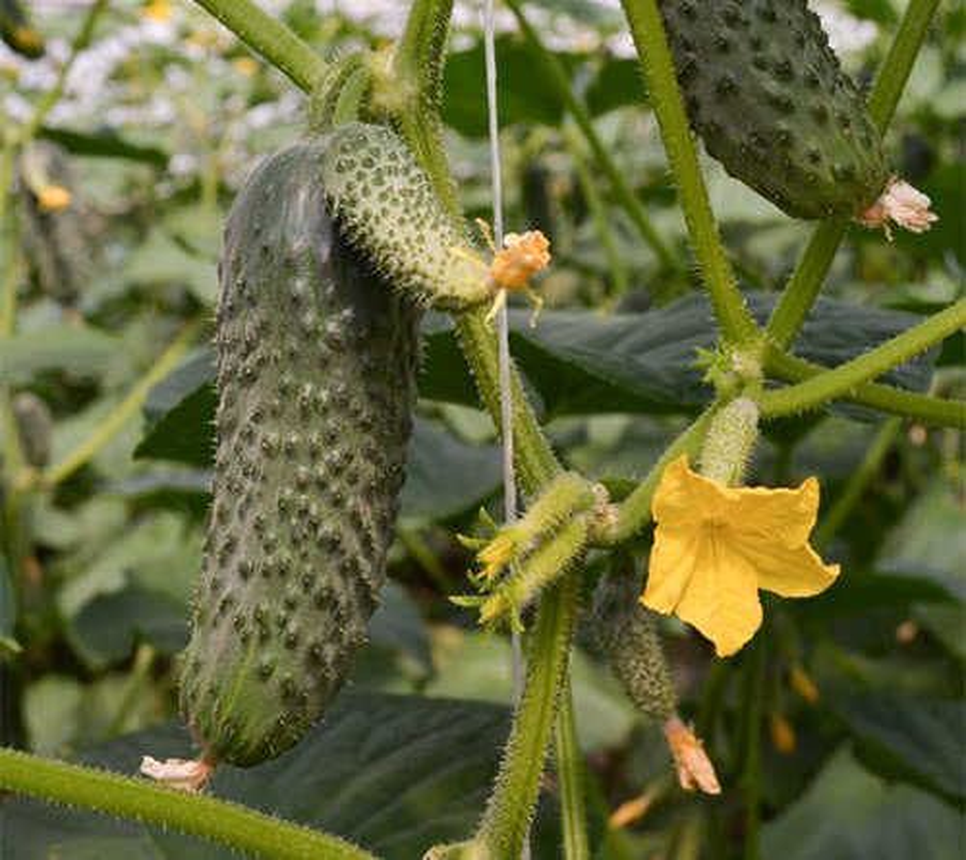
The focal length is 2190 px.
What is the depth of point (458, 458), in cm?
75.3
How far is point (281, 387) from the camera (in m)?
0.411
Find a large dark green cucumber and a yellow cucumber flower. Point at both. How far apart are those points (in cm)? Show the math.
Large dark green cucumber: at (292, 464), depth ≈ 40.8 cm
Yellow cucumber flower: at (731, 553), depth ≈ 39.6 cm
Offset in the image plane ≈ 8.2 cm
Depth offset = 40.8 - 39.6 = 1.2 cm
Total distance = sqrt(offset in the image plane^2 + depth offset^2) = sqrt(8.2^2 + 1.2^2) = 8.3 cm
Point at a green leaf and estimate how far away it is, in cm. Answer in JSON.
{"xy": [655, 354], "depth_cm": 55.2}
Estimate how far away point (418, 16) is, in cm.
44.0
